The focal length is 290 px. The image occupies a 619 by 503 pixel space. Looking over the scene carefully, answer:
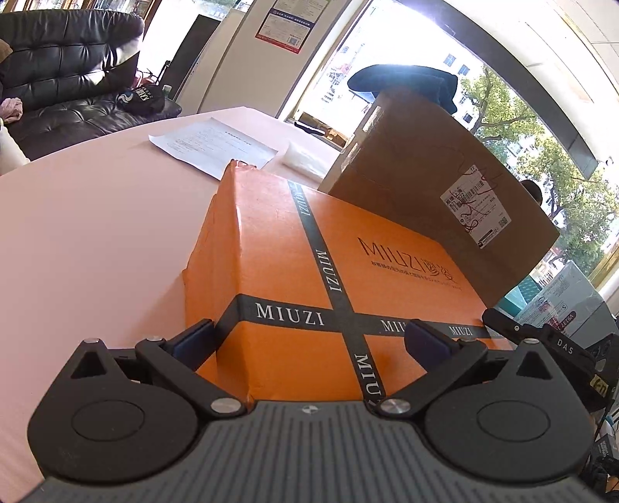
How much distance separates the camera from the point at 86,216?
0.272 meters

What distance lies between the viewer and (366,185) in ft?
1.347

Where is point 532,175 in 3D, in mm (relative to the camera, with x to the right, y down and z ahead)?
(3276, -1140, 3217)

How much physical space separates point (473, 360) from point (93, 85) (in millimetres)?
1991

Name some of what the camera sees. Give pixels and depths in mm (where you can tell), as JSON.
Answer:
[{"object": "pink table", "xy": [97, 240], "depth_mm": 260}, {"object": "black sofa", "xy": [70, 77]}, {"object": "clear plastic bag", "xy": [306, 159]}, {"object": "paper sheet", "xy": [213, 145], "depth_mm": 590}, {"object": "orange MIUZI box", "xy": [348, 263]}, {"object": "large brown cardboard box", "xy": [426, 163], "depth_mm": 383}]

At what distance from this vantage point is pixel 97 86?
3.823 ft

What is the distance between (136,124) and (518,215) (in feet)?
5.181

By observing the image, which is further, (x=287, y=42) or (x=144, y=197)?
(x=287, y=42)

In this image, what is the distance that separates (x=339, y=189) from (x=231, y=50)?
1585 millimetres

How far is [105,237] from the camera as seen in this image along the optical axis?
269mm

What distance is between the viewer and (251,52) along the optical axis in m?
1.393

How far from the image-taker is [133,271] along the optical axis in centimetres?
26.4

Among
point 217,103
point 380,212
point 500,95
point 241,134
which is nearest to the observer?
point 380,212

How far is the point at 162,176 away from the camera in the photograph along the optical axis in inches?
16.19

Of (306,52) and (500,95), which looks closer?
(306,52)

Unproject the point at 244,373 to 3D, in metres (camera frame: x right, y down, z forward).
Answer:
(-0.024, 0.044, 0.098)

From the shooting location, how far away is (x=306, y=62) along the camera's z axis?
4.556 feet

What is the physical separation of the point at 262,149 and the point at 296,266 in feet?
2.073
